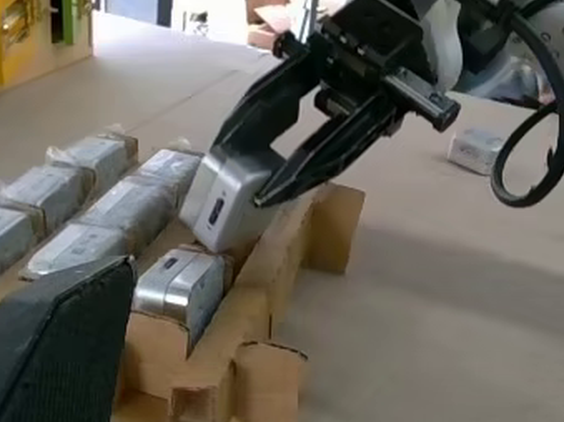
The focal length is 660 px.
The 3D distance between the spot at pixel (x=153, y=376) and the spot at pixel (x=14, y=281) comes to 7 cm.
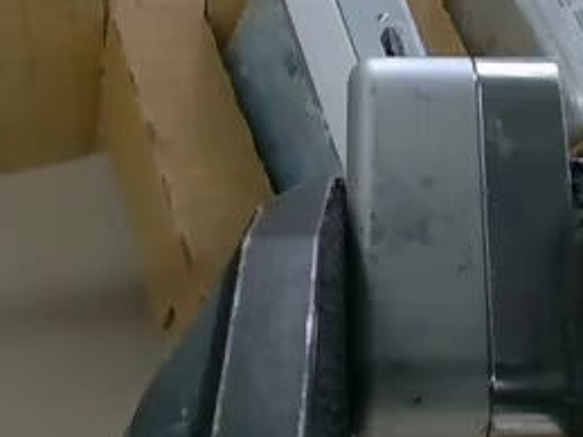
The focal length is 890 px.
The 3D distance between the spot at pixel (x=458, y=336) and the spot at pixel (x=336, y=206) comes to 2 cm.
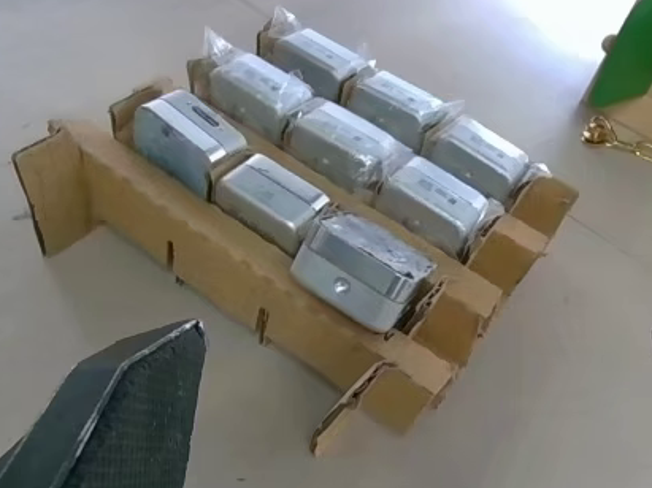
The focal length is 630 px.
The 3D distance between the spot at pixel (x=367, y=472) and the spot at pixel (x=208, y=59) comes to 19 cm.
